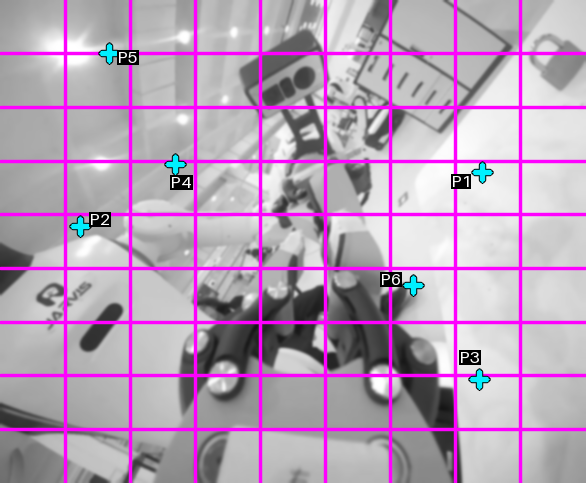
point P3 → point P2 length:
4.5 meters
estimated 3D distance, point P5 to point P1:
4.1 meters
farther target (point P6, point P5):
point P5
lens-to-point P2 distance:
3.1 meters
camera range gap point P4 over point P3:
3.9 meters
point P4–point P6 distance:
4.4 meters
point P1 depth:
0.3 meters
